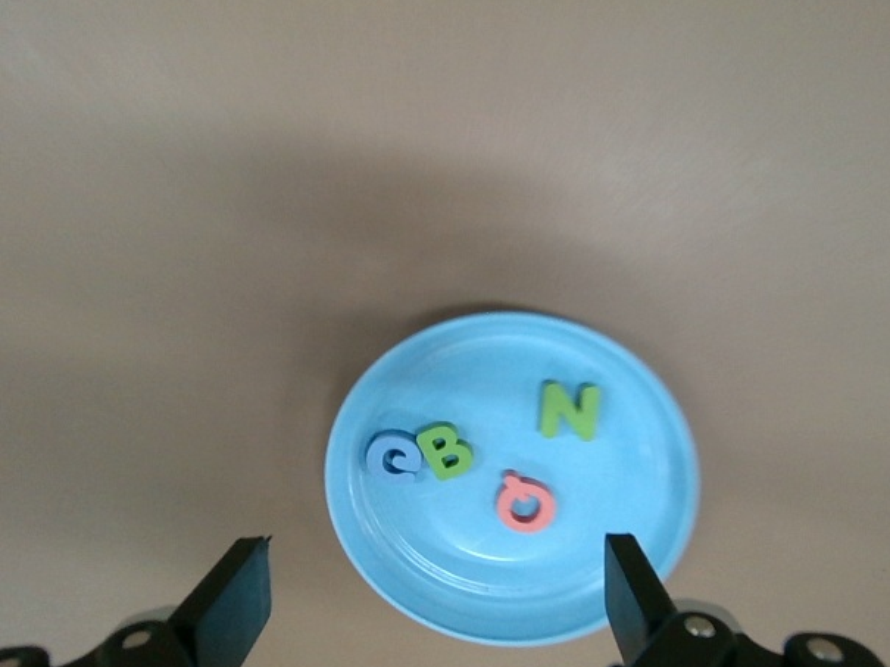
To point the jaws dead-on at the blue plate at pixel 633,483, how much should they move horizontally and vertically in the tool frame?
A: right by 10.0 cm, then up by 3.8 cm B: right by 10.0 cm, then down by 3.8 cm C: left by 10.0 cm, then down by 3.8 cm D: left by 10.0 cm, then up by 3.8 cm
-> B
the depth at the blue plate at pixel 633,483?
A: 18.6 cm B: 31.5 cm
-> B
